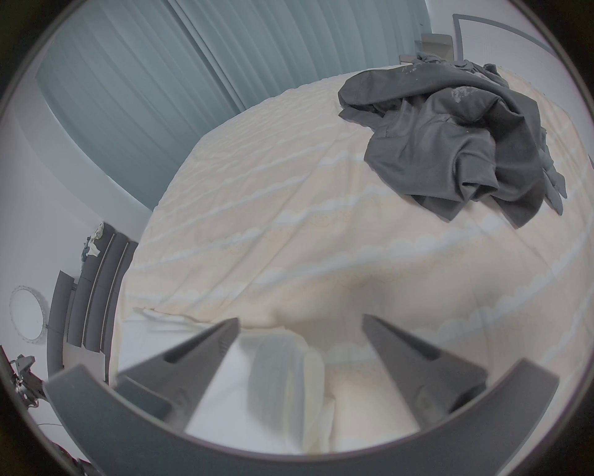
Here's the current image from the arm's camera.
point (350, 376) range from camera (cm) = 9.1
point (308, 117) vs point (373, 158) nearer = point (373, 158)
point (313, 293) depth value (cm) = 13.2
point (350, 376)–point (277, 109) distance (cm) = 74.4
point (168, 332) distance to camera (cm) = 13.6
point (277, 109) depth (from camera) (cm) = 51.6
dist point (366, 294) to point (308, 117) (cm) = 42.3
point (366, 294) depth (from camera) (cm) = 11.8
